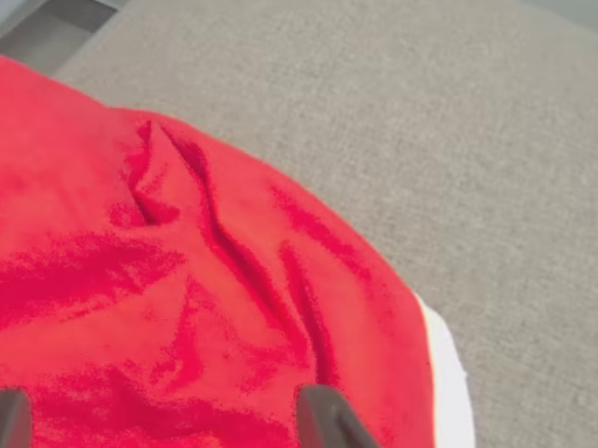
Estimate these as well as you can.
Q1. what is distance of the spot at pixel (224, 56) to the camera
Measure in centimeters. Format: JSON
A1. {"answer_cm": 30.6}

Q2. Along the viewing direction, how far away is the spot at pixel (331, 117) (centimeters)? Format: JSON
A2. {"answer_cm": 29.2}

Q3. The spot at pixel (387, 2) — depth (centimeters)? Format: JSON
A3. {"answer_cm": 36.5}

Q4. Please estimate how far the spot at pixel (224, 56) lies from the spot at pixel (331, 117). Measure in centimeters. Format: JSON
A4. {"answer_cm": 5.6}

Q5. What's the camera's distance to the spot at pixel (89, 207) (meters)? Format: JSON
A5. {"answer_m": 0.179}

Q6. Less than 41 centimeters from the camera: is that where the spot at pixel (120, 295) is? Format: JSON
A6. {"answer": true}

